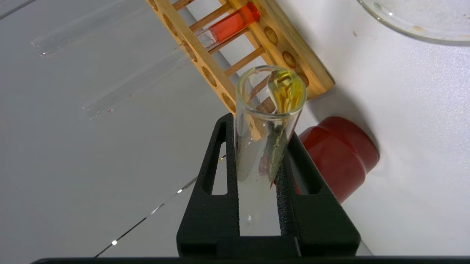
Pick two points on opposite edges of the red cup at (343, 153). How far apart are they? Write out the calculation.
Physical span ≈ 7.0 cm
Edges: (322, 121), (362, 182)
Span in pixels = √((362 - 322)² + (182 - 121)²) = 73 px
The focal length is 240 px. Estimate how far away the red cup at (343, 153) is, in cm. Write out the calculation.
Distance = focal length · physical span / span in pixels = 240 · 7.0 / 73 = 23.0 cm
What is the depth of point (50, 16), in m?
0.398
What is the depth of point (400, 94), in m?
0.164
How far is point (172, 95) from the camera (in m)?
0.416
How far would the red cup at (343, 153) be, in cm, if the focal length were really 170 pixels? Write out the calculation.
Distance = focal length · physical span / span in pixels = 170 · 7.0 / 73 = 16.3 cm
